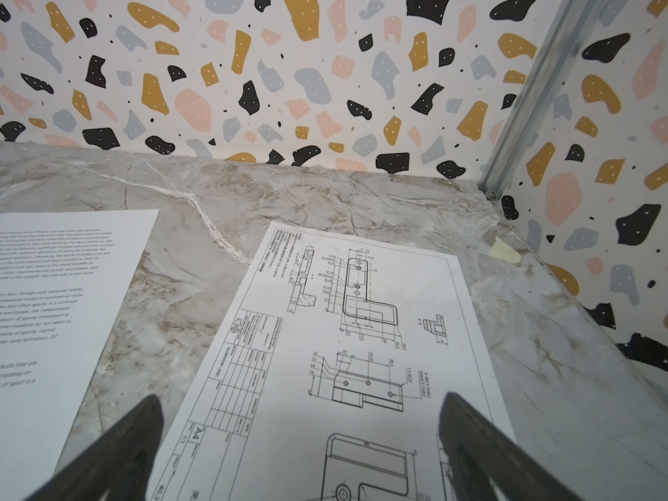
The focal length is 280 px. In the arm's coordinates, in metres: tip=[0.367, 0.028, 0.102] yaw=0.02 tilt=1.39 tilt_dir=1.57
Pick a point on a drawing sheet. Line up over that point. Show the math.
Drawing sheet: pixel (341, 347)
Going straight down, the gripper lands at: (289, 493)
Gap right in the picture: about 0.038 m
Gap up in the picture: about 0.083 m
Picture right, in the arm's axes = (cos(yaw), sin(yaw)) = (cos(0.02), sin(0.02)) = (1.000, 0.020)
Picture up, in the arm's axes = (-sin(yaw), cos(yaw)) = (-0.020, 1.000)
Move = gap right * picture right + gap up * picture up = 0.038 * (1.000, 0.020) + 0.083 * (-0.020, 1.000) = (0.036, 0.084) m
Target = tip + move = (0.367, 0.028) + (0.036, 0.084) = (0.403, 0.112) m
Distance to move = sqrt(0.036^2 + 0.084^2) = 0.091 m
Lined up already (within 0.02 m)? 0.091 >= 0.02, so no
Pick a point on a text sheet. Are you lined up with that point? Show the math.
Text sheet: pixel (7, 312)
Going straight down, the gripper lands at: (289, 493)
Gap right in the picture: about -0.220 m
Gap up in the picture: about 0.102 m
Picture right, in the arm's axes = (cos(yaw), sin(yaw)) = (cos(0.02), sin(0.02)) = (1.000, 0.020)
Picture up, in the arm's axes = (-sin(yaw), cos(yaw)) = (-0.020, 1.000)
Move = gap right * picture right + gap up * picture up = -0.220 * (1.000, 0.020) + 0.102 * (-0.020, 1.000) = (-0.222, 0.098) m
Target = tip + move = (0.367, 0.028) + (-0.222, 0.098) = (0.145, 0.126) m
Distance to move = sqrt((-0.222)^2 + 0.098^2) = 0.243 m
Lined up (within 0.02 m)? 0.243 >= 0.02, so no
